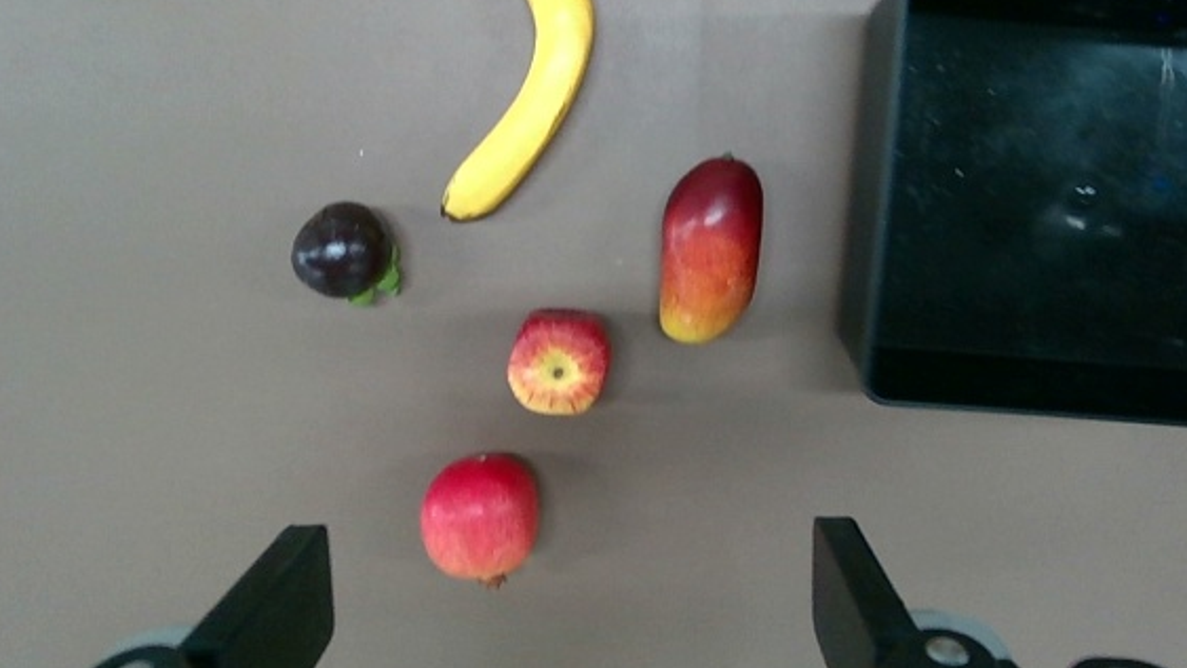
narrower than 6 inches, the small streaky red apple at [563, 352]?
yes

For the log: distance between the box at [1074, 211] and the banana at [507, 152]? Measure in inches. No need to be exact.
15 inches

